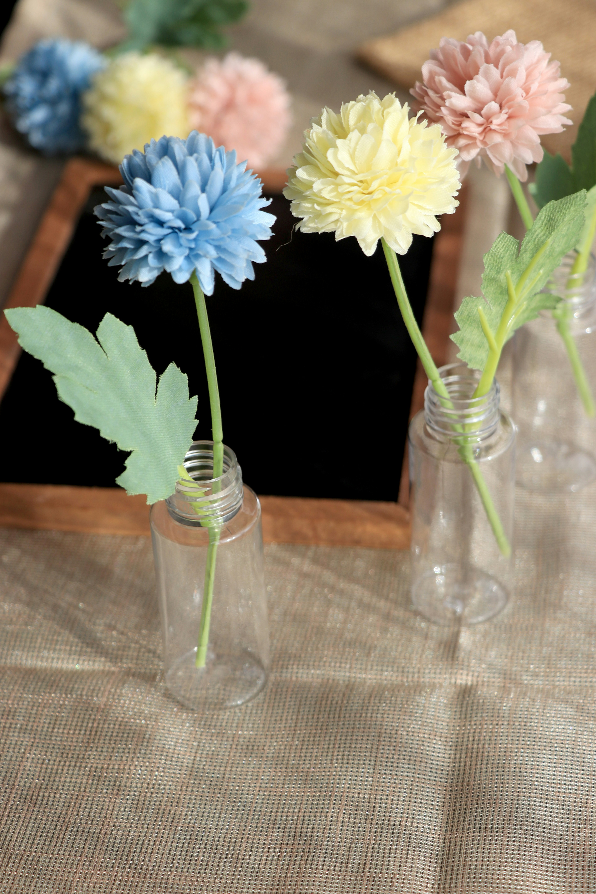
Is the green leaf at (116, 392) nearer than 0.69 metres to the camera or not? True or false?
True
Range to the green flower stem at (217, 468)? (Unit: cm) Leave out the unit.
49.9
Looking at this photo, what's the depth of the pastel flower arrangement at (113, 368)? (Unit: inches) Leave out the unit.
18.6
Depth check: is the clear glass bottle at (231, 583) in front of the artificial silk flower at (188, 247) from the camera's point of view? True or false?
False
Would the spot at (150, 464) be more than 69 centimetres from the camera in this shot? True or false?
False
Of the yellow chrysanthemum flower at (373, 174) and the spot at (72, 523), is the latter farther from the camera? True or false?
True
